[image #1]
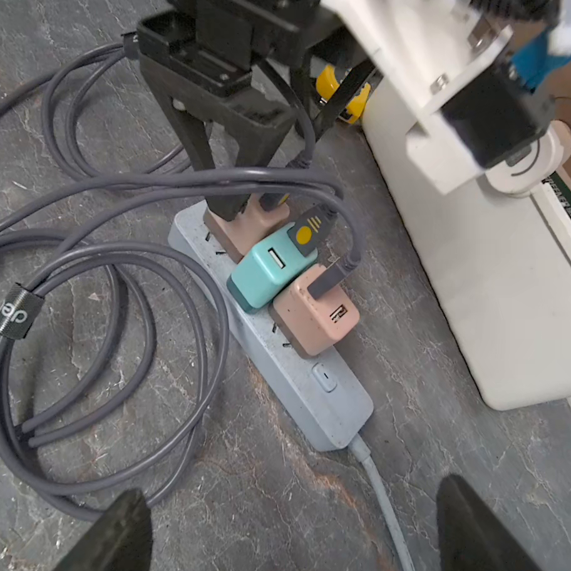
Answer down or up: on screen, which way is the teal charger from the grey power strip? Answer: Up
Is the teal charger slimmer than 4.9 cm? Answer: Yes
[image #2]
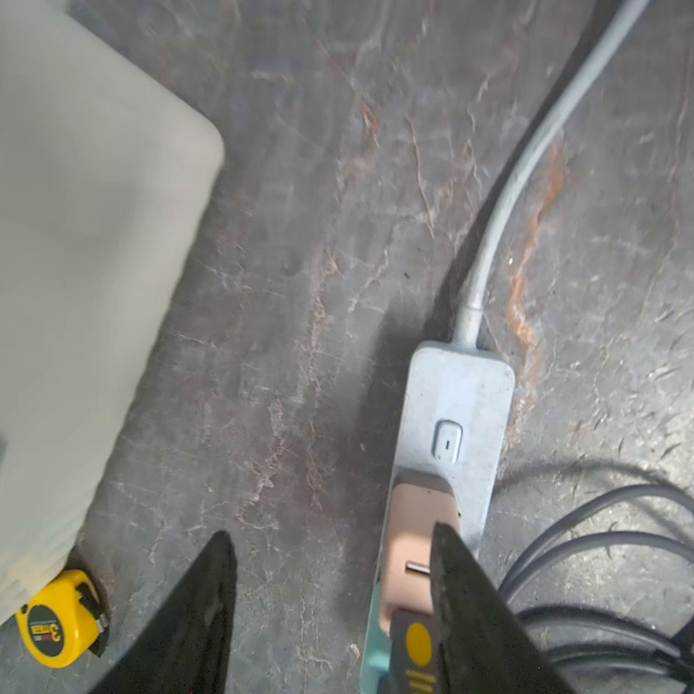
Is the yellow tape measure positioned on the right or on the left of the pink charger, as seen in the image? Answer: Left
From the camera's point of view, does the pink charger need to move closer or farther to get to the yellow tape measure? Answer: Farther
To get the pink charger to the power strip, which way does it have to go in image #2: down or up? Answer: Up
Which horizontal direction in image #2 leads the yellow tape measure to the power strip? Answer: Right
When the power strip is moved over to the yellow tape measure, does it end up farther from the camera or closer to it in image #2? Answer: Farther
